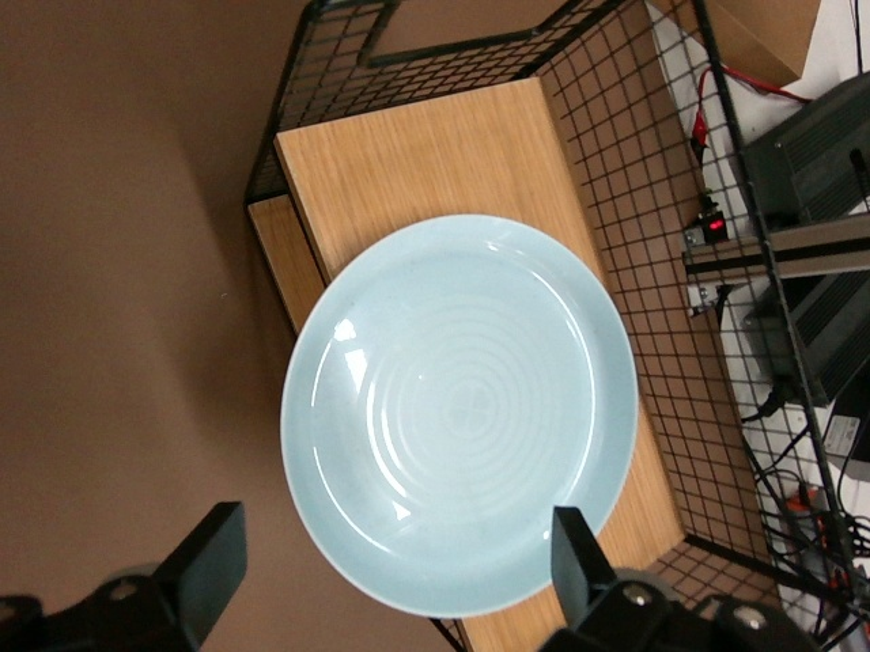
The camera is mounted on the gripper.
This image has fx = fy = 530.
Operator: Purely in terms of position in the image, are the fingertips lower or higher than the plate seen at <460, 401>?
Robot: lower
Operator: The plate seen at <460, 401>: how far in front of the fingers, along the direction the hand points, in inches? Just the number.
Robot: 3.5
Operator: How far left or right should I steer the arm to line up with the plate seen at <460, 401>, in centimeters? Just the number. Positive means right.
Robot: 2.2
